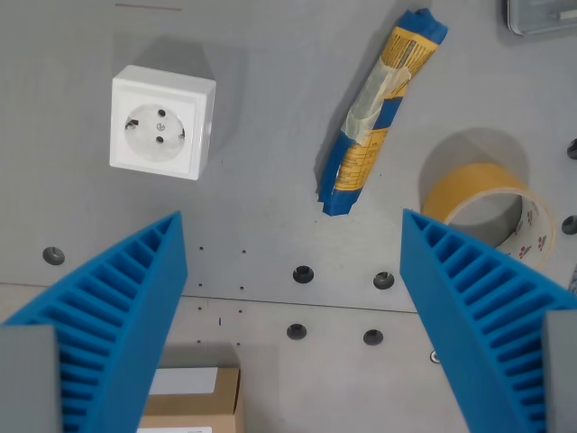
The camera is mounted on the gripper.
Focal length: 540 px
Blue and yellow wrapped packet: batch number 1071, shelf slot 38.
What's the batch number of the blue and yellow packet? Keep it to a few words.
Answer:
Batch 1071
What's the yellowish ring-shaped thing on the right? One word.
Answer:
Tape
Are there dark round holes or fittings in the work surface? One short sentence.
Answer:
Yes, there are several dark round ones.
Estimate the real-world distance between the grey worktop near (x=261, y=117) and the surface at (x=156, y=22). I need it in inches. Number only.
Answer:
3.9
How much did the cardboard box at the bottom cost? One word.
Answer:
Unknown
